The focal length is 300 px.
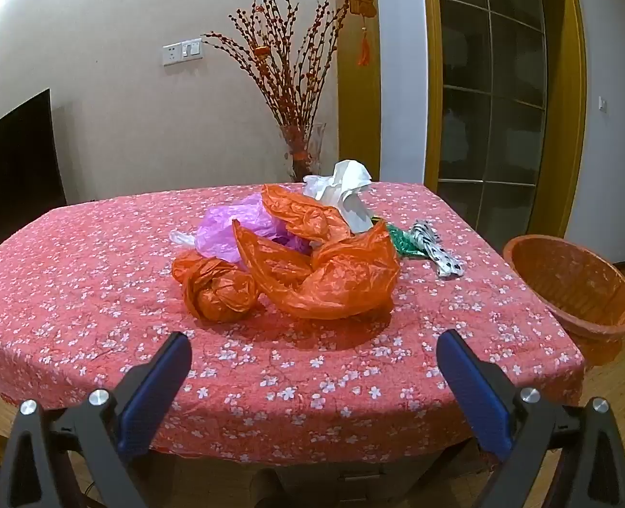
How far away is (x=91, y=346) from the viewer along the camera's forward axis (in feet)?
0.751

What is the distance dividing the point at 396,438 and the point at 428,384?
0.054 metres

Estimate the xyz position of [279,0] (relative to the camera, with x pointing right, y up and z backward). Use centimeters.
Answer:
(-12.3, 91.6, -77.1)

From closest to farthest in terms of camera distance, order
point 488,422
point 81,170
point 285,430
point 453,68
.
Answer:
point 488,422, point 285,430, point 81,170, point 453,68

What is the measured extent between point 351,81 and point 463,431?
3.538 feet

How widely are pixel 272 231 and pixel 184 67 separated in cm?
100.6

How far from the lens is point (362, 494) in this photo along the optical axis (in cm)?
53.7

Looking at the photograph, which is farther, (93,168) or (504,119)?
(504,119)

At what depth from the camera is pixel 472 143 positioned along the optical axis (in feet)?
4.392

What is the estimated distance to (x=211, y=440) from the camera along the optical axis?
20.6cm

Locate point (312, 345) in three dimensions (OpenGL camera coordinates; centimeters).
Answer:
(0.0, -7.9, -24.7)

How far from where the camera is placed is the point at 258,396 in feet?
0.655

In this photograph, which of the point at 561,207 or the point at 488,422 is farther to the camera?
the point at 561,207

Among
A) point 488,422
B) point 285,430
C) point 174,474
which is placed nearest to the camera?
point 488,422

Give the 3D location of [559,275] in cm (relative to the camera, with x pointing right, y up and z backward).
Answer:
(49.9, -4.5, -44.1)

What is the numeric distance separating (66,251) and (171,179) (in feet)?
2.514

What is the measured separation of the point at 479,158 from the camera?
1.378m

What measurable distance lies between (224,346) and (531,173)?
1.929 metres

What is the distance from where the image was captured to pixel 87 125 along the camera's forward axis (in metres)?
0.950

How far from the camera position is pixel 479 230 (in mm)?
1593

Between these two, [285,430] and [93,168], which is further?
[93,168]

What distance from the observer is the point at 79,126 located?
0.944 m

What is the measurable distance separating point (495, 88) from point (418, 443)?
1683 mm
